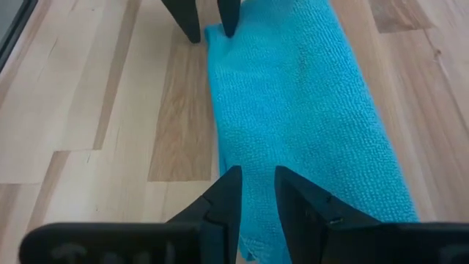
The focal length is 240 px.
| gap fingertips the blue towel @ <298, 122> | 60 millimeters |
